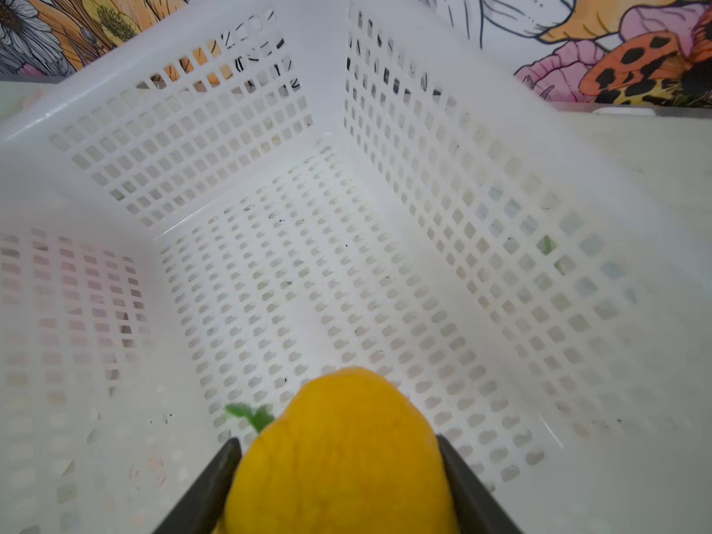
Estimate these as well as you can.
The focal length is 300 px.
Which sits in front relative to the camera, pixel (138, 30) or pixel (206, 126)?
pixel (206, 126)
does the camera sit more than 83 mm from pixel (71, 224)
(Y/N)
Y
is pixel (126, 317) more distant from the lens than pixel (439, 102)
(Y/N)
Y
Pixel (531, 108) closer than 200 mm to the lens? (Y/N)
Y
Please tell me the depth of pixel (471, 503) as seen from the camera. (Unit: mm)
66
